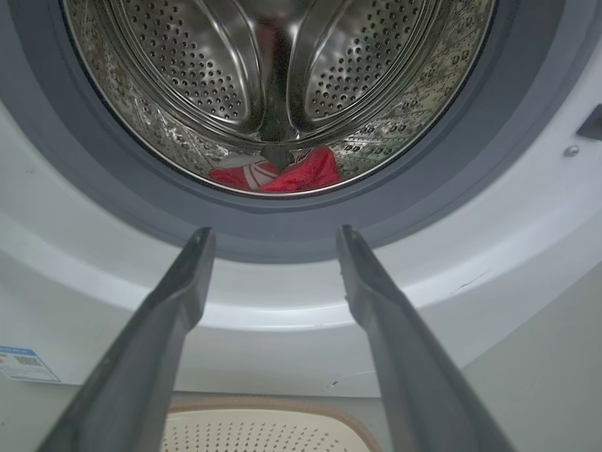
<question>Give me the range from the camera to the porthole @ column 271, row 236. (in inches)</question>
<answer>10.6</answer>
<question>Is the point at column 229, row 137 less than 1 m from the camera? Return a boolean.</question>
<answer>true</answer>
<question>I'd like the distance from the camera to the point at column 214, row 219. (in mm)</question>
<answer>267</answer>
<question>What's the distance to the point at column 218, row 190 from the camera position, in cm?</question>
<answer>31.1</answer>
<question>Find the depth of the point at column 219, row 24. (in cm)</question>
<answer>46.7</answer>
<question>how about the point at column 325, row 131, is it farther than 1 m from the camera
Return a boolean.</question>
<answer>false</answer>
